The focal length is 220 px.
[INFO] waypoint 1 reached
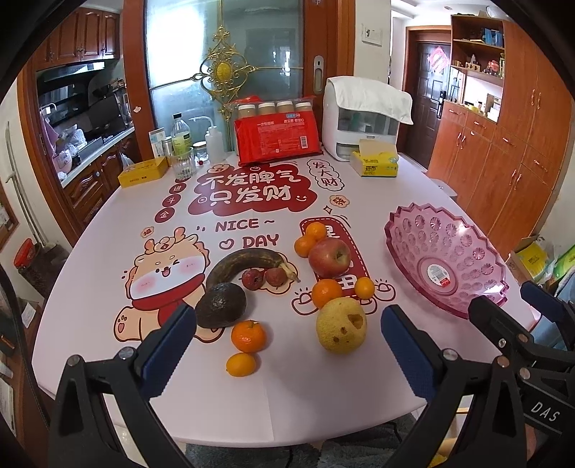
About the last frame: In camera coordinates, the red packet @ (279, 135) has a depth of 0.645 m.
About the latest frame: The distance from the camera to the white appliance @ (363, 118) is 0.608 m.
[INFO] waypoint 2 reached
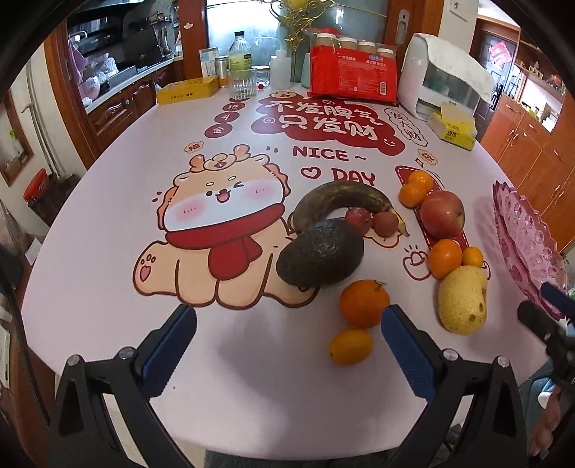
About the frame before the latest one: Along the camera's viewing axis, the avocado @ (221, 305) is 0.272 m out.
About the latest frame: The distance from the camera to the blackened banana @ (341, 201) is 0.249 m.
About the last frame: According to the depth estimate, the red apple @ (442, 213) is 0.214 m from the camera.
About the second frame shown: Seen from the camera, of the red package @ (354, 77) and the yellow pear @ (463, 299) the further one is the red package.
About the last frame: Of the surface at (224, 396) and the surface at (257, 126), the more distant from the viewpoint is the surface at (257, 126).
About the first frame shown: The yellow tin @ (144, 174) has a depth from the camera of 0.630 m.
